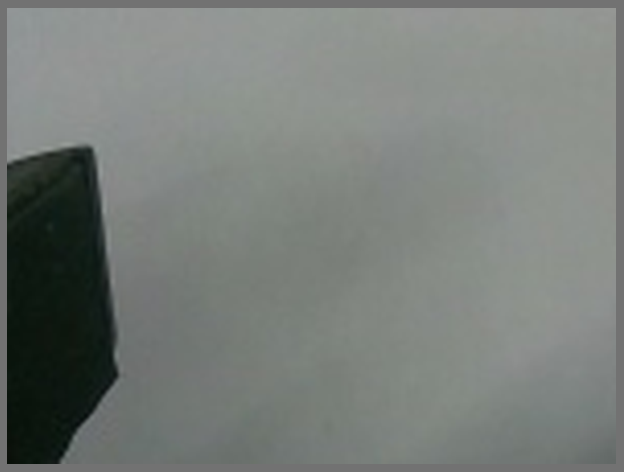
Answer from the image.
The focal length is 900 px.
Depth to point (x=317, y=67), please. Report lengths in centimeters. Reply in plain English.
Depth: 16.1 cm.

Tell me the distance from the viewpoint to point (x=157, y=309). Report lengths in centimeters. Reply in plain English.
I'd estimate 13.8 cm.

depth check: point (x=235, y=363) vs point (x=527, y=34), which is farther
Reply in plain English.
Point (x=527, y=34).

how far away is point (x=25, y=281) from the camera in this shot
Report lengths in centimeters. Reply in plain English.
It's about 7.9 cm away.

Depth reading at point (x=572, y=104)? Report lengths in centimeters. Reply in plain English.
Close to 16.3 cm.

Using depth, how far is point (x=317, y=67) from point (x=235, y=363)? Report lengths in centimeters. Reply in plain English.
Straight line: 5.6 cm.

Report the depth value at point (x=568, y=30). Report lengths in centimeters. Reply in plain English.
17.1 cm.

